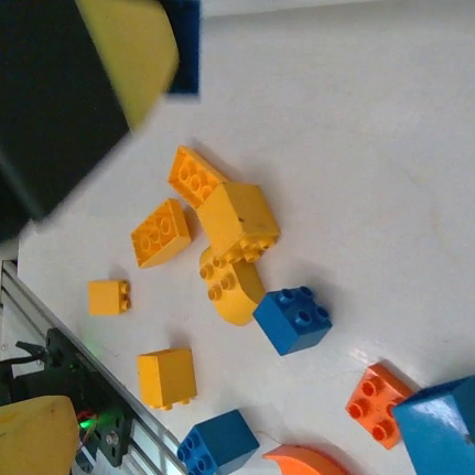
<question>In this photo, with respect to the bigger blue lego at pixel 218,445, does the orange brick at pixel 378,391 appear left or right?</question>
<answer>Right.</answer>
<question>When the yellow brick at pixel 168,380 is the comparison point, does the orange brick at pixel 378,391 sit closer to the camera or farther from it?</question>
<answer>Closer.</answer>
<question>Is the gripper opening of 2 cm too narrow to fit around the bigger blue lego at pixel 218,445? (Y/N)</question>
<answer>Y.</answer>
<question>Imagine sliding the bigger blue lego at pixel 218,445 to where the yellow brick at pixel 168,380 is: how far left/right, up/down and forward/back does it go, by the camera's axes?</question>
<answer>Left by 4.6 cm, up by 3.0 cm and forward by 4.7 cm.</answer>
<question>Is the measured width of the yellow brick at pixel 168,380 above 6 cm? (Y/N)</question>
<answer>N.</answer>
